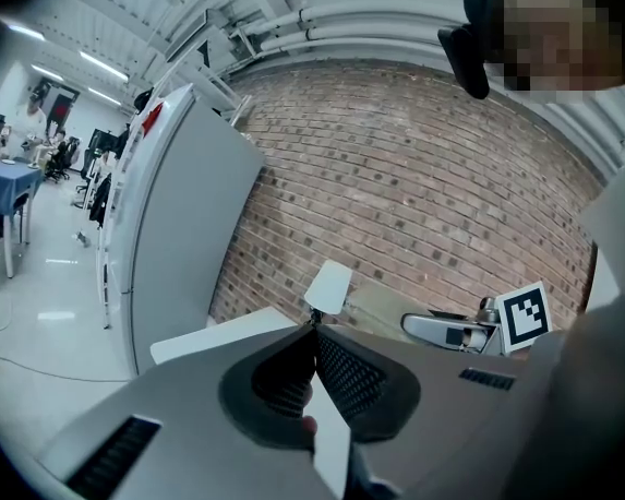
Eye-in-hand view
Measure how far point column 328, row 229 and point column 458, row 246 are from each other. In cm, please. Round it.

Looks like 60 cm.

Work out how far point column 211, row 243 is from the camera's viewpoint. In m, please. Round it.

The camera is 0.82 m from point column 211, row 243.

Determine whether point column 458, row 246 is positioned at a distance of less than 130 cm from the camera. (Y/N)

Y

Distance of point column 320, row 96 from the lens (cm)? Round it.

Somewhere near 85 cm.

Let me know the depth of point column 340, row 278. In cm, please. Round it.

Around 62 cm.

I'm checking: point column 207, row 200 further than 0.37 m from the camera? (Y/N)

Y

